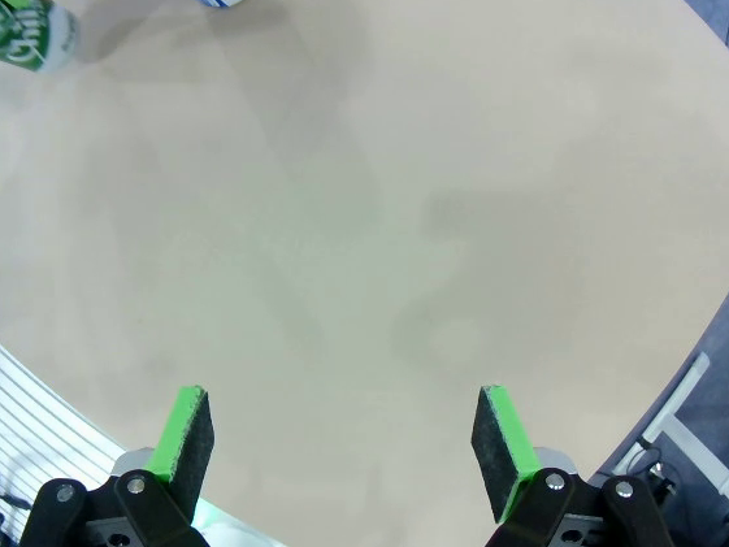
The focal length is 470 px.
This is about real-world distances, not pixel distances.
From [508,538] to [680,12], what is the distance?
41.4 centimetres

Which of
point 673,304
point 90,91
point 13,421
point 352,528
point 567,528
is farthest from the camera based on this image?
point 13,421

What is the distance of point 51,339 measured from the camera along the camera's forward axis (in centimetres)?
34.4

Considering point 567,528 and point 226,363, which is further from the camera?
point 226,363

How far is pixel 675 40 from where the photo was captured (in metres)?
0.288

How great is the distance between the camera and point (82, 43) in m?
0.296

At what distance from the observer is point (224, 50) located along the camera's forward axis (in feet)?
0.981

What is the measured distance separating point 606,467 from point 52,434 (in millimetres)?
1403

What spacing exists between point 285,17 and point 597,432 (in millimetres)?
412

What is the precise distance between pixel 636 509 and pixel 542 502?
0.022m

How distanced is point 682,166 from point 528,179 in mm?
141

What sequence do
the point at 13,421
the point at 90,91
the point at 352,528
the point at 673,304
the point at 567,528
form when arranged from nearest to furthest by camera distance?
the point at 567,528 < the point at 90,91 < the point at 673,304 < the point at 352,528 < the point at 13,421

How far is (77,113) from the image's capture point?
0.307m

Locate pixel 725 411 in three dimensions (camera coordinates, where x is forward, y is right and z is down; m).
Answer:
(1.212, 1.243, 0.457)

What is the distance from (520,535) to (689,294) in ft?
1.168

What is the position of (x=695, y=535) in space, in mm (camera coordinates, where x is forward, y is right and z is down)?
(1296, 1320, 1013)

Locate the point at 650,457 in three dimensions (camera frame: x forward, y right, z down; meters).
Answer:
(1.190, 0.898, 0.565)

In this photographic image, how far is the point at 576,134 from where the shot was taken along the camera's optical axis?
0.308m

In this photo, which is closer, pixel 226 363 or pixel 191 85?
pixel 191 85

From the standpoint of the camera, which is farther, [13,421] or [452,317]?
[13,421]

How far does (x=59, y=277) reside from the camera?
0.333 metres

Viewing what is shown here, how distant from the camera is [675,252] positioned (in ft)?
1.060

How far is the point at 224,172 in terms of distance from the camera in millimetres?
316
